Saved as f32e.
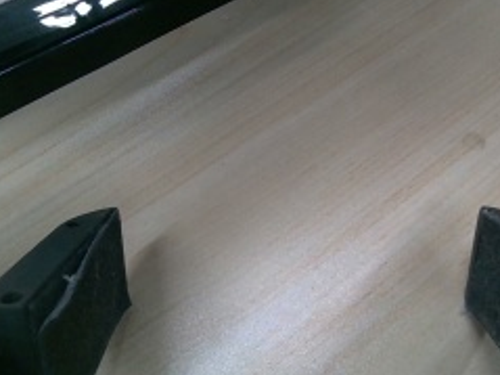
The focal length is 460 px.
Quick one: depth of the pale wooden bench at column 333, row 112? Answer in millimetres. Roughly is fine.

131 millimetres

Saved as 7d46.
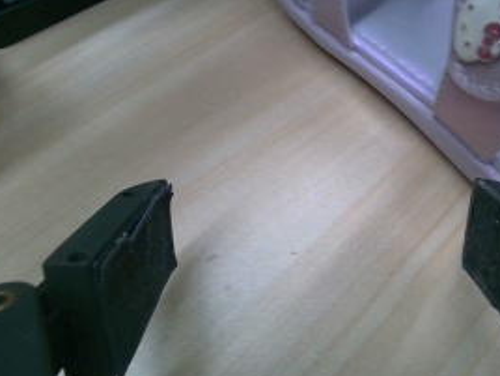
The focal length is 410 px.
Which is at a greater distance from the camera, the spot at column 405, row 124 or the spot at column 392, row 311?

The spot at column 405, row 124

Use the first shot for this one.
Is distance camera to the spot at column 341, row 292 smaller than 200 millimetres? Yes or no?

Yes

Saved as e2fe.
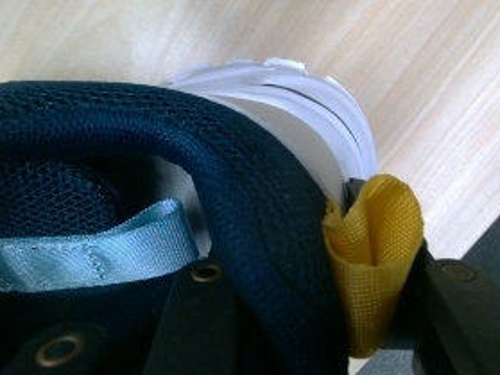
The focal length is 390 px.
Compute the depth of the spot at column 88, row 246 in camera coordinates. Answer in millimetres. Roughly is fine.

93 millimetres

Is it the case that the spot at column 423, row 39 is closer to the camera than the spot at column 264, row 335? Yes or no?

No

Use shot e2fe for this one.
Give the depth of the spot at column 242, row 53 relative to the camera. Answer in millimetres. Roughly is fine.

217 millimetres

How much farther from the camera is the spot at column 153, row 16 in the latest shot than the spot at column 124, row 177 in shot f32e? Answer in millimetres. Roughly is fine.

93 millimetres

